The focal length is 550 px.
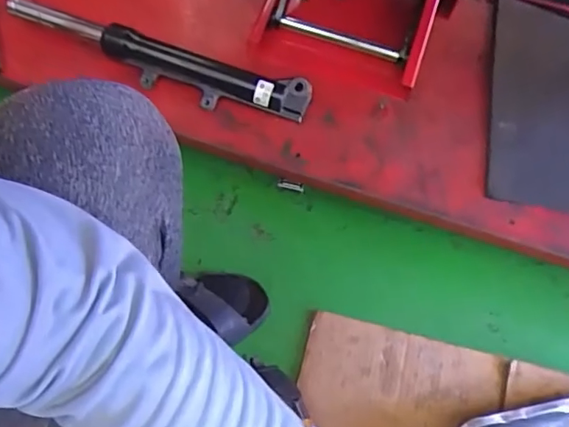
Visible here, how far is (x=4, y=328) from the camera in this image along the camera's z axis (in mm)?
260

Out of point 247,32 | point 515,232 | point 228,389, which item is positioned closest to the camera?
point 228,389

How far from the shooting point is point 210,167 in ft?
2.685

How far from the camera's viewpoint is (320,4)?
94.4 cm

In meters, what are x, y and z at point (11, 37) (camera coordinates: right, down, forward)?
(-0.371, -0.239, 0.737)

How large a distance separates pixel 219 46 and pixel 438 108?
0.311m

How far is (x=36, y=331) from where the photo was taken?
268mm

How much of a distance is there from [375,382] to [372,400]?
0.024 metres

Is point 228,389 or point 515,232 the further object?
point 515,232

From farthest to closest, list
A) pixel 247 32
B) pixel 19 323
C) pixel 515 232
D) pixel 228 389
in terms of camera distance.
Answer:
pixel 247 32, pixel 515 232, pixel 228 389, pixel 19 323

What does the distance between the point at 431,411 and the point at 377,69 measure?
1.523 ft

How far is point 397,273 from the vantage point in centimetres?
79.0

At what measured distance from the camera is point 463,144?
72.9cm

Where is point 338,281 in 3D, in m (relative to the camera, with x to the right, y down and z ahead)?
(0.078, 0.099, 0.793)

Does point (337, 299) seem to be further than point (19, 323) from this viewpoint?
Yes

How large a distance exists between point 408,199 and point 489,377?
0.282 meters

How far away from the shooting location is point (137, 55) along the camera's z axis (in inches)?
27.93

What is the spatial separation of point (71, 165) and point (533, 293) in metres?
0.700

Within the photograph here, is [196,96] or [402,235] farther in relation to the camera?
[402,235]

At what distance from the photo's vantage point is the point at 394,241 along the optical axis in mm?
802

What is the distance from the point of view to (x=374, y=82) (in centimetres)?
74.6

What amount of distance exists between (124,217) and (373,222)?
0.520m

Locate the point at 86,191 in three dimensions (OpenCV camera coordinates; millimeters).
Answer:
(-121, -13, 331)
